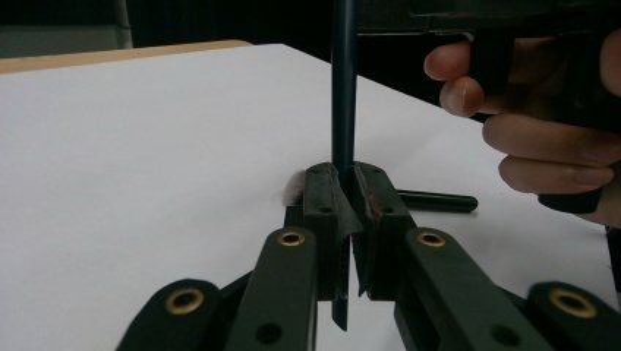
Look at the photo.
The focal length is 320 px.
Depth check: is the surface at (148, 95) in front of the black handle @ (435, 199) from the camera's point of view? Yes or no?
no
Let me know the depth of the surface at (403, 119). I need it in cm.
approx. 39 cm
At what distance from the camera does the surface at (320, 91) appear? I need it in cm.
approx. 41 cm
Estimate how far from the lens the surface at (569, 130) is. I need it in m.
approx. 0.15 m
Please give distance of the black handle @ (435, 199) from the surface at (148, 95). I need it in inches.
approx. 11 in
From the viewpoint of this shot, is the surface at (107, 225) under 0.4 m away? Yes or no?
yes
